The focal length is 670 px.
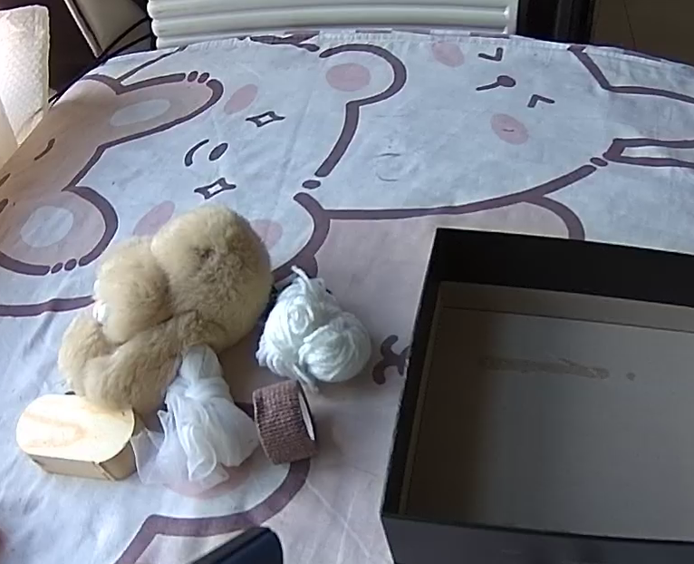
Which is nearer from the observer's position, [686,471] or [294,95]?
[686,471]

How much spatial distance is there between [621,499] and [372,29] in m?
0.545

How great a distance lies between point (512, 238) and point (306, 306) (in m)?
0.123

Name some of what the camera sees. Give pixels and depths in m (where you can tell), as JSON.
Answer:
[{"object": "empty black box", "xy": [592, 400], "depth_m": 0.369}, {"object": "brown tape roll", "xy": [284, 423], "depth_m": 0.349}, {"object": "tan plush toy", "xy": [171, 305], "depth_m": 0.394}, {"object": "white mesh pouch", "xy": [198, 427]}, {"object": "wooden block", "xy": [76, 436], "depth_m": 0.384}, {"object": "white yarn ball", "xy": [316, 336], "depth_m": 0.375}]

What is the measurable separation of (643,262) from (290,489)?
24.0 centimetres

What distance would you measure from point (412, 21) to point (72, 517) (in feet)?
1.866

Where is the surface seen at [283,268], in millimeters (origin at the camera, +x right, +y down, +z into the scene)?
(-46, -10, 479)

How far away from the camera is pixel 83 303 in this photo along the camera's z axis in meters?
0.492

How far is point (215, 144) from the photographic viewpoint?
0.600 m

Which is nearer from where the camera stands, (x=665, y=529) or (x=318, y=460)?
(x=665, y=529)

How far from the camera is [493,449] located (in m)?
0.358

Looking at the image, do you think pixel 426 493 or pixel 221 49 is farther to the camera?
pixel 221 49

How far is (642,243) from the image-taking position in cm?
45.3

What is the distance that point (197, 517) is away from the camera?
0.361 metres

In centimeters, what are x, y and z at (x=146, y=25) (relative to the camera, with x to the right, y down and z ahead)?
(-27.5, -33.4, 81.6)

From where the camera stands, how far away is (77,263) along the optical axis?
0.526m

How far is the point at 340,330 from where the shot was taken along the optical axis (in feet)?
1.262

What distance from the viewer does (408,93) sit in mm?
614
